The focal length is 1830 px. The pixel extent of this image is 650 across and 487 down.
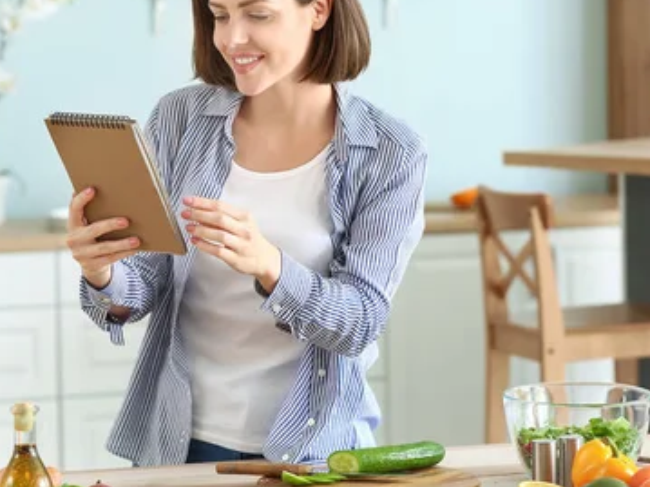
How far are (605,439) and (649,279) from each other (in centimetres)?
253

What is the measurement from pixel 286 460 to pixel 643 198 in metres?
2.43

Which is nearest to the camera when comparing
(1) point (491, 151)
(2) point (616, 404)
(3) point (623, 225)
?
(2) point (616, 404)

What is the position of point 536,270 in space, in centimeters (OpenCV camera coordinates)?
(49, 6, 425)

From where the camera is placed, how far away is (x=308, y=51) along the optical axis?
2533 millimetres

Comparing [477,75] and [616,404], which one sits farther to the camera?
[477,75]

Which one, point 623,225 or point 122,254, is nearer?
point 122,254

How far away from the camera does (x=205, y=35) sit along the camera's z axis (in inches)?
100

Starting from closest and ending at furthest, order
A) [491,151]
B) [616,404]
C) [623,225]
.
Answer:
[616,404], [623,225], [491,151]

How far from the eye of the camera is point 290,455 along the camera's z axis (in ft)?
7.99

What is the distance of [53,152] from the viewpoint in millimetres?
5213

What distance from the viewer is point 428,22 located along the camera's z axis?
5.49 metres

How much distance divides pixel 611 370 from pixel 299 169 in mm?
2849

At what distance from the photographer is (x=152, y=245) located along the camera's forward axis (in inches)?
87.9

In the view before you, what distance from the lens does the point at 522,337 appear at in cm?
439

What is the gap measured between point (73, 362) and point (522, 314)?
1150 mm

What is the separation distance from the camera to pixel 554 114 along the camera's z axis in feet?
18.4

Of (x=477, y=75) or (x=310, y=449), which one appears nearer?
(x=310, y=449)

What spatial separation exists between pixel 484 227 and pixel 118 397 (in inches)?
41.2

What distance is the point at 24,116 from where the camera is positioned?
514 centimetres

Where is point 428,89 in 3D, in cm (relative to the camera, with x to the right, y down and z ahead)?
(31, -46, 549)

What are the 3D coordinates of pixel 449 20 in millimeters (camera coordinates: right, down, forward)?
(374, -668, 5504)

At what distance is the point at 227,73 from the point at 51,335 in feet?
7.32
